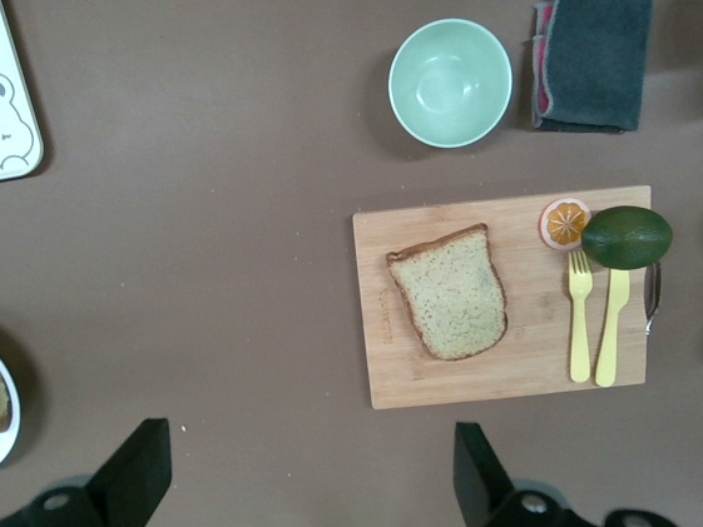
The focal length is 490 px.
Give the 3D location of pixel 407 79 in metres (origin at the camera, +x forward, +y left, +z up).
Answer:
(0.494, -0.058, 0.189)

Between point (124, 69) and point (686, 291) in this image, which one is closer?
point (124, 69)

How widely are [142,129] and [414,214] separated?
1.030 ft

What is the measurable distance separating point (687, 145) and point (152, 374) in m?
0.67

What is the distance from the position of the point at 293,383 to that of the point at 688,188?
19.96 inches

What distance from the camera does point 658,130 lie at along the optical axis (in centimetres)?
52.5

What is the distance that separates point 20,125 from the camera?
1.717ft

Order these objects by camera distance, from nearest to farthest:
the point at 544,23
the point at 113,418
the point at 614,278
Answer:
1. the point at 544,23
2. the point at 614,278
3. the point at 113,418

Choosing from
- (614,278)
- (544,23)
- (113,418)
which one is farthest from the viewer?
(113,418)

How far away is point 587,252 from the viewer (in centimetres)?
51.4

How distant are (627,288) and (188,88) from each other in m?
0.54

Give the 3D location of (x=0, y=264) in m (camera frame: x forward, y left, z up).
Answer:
(0.564, 0.414, -0.001)

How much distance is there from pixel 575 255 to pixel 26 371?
2.193 feet

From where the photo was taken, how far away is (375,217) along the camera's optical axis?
0.54m

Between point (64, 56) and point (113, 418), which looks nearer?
point (64, 56)

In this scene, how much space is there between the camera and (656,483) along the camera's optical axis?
0.62 metres

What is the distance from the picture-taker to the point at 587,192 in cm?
52.9

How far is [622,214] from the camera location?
0.49 m

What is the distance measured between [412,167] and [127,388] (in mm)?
438

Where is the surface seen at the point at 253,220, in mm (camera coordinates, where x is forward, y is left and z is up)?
(550, 111, 48)

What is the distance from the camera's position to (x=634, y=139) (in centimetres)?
52.8

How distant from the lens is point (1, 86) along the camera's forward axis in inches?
20.26

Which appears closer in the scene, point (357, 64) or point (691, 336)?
point (357, 64)
